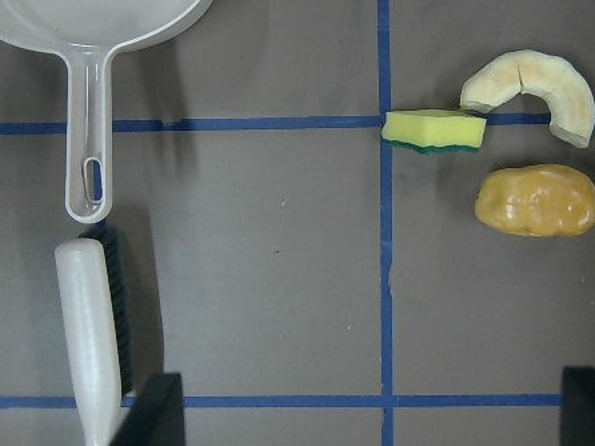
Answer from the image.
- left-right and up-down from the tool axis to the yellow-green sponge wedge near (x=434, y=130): 0.069 m right, then 0.049 m up
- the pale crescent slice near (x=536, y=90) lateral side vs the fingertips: right
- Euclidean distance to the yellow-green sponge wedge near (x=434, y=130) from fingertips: 0.332 m
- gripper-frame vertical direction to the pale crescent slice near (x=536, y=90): up
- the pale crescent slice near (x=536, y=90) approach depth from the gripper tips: 0.348 m
